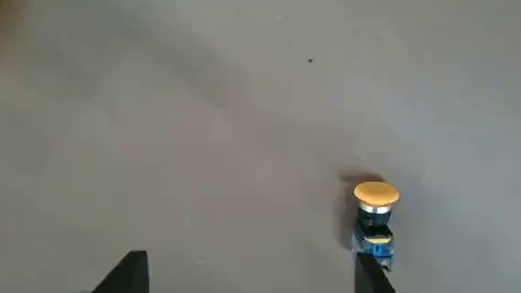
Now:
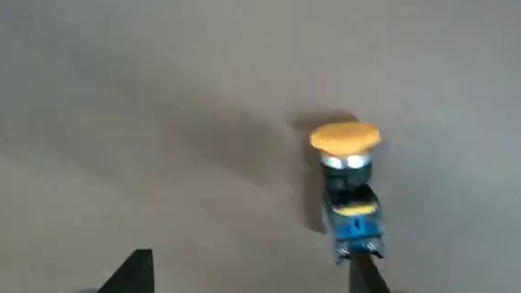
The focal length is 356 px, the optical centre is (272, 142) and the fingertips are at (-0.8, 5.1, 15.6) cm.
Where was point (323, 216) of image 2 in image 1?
[353, 240]
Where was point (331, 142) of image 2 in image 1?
[368, 197]
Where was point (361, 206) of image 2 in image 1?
[381, 238]
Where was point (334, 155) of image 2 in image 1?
[368, 204]
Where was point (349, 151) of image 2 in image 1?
[379, 204]
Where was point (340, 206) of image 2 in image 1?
[369, 237]
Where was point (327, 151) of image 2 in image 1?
[364, 201]
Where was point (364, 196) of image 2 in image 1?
[384, 232]
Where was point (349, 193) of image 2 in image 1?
[375, 228]
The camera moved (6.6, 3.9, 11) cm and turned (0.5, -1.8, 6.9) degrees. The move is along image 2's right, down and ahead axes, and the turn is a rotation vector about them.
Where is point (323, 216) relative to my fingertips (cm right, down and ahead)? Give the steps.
In image 1: (353, 240)
Lens distortion: small
With the camera's turn undone = (353, 240) rotated by (-0.5, 1.8, -6.9) degrees = (377, 233)
Shift in x = 377 − 323 = 54 px
Pixels from centre = 377 − 272 = 105 px
Depth = (focal length × move right − pixels from centre × move ahead) / shift = (356 × 6.6 − 105 × 11) / 54 = (2349.6 − 1155) / 54 = 1194.6 / 54 = 22.1 cm
Right of the camera = (x − centre x) × depth / focal length = (323 − 272) × 22.1 / 356 = 3.2 cm
Down from the camera = (y − centre y) × depth / focal length = (216 − 142) × 22.1 / 356 = 4.6 cm
From the fingertips = (right, down, depth) − fingertips = (3.2, 4.6, 22.1) − (-0.8, 5.1, 15.6) = (4.0, -0.5, 6.5) cm
Between the fingers? no
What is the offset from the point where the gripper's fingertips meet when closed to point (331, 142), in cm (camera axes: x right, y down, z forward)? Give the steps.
In image 1: (368, 197)
Lens distortion: small
With the camera's turn undone = (368, 197) rotated by (-0.5, 1.8, -6.9) degrees = (386, 188)
Shift in x = 386 − 331 = 55 px
Pixels from centre = 386 − 272 = 114 px
Depth = (focal length × move right − pixels from centre × move ahead) / shift = (356 × 6.6 − 114 × 11) / 55 = (2349.6 − 1254) / 55 = 1095.6 / 55 = 19.9 cm
Right of the camera = (x − centre x) × depth / focal length = (331 − 272) × 19.9 / 356 = 3.3 cm
Down from the camera = (y − centre y) × depth / focal length = (142 − 142) × 19.9 / 356 = 0.0 cm
From the fingertips = (right, down, depth) − fingertips = (3.3, 0.0, 19.9) − (-0.8, 5.1, 15.6) = (4.1, -5.1, 4.3) cm
Between the fingers? no
